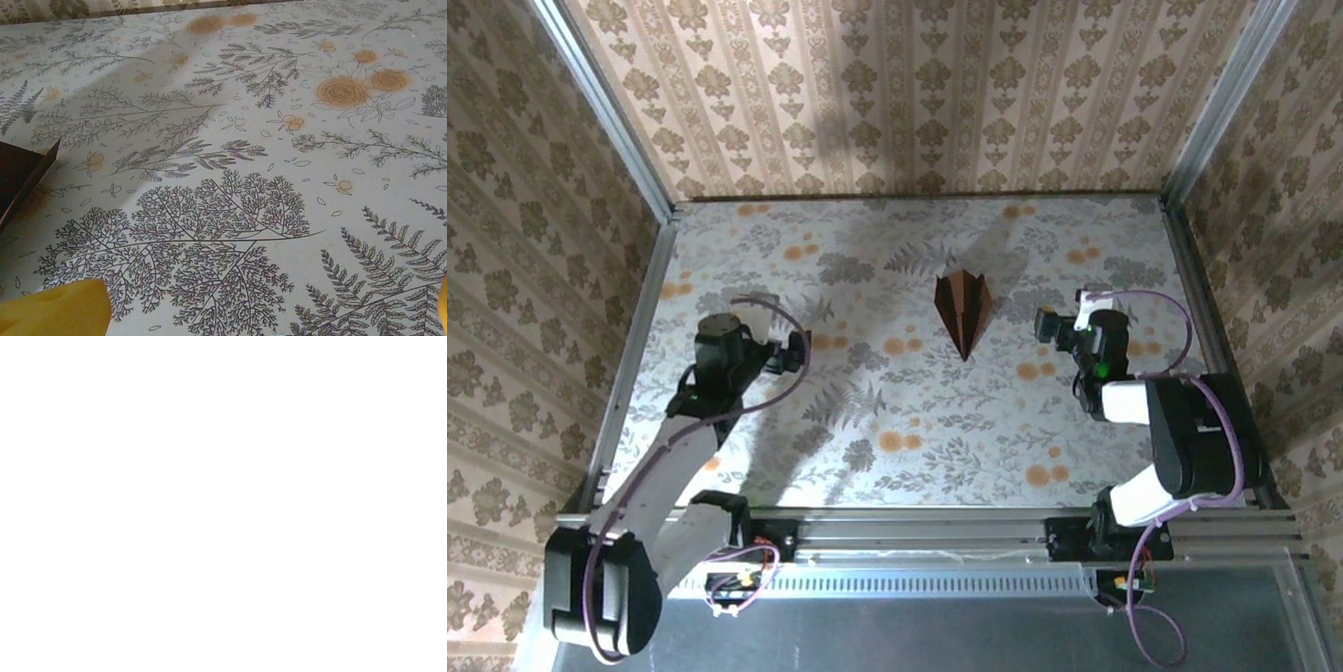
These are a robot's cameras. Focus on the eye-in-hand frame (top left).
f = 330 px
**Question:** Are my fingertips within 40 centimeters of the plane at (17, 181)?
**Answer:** yes

